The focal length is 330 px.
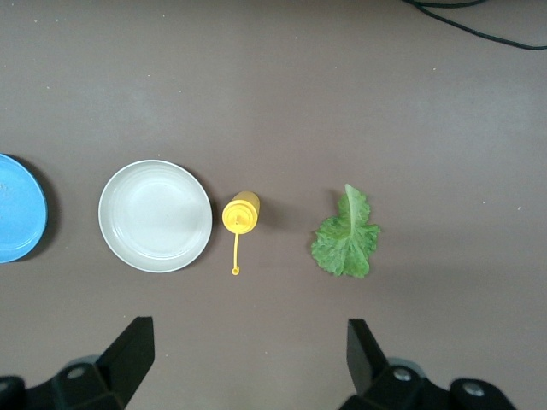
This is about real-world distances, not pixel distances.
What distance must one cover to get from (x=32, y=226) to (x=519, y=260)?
88.3 cm

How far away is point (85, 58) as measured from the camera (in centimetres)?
55.4

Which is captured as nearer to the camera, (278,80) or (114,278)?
(278,80)

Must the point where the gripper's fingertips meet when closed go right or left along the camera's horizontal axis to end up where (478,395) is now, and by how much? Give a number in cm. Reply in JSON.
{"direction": "right", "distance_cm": 6.8}

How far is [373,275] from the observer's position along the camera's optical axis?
60.8 centimetres

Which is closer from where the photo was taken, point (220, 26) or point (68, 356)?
point (220, 26)

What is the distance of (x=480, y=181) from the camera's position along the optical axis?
1.906 ft

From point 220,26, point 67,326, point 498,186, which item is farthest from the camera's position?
point 67,326

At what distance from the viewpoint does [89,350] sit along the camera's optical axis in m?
0.635

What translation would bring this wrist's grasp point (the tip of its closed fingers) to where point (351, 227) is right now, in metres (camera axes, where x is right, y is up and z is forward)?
(0.141, 0.023, 0.404)

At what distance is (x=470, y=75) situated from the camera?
554 millimetres

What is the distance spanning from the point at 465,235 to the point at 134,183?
0.598 meters

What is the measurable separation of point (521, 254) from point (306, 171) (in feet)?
1.394

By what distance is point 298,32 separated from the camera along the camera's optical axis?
54.5 centimetres

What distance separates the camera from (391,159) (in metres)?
0.576

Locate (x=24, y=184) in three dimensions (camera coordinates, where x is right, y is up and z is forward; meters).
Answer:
(-0.439, 0.039, 0.573)

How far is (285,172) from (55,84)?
1.384ft

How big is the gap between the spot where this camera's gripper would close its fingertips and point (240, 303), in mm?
474

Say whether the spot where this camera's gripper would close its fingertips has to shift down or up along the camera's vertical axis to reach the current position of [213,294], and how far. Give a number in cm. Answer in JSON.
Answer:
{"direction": "down", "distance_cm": 10.4}

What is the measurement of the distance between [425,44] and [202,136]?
1.326 ft

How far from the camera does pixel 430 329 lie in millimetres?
623

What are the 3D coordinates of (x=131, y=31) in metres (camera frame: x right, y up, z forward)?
(-0.241, 0.292, 0.546)

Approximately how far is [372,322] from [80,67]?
0.690 meters

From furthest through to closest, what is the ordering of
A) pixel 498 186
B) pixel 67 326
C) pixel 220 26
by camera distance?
pixel 67 326 > pixel 498 186 > pixel 220 26

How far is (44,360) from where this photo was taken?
0.639m

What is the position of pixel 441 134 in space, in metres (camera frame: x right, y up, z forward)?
(0.287, 0.125, 0.569)

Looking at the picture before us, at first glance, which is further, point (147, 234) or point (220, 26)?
point (147, 234)
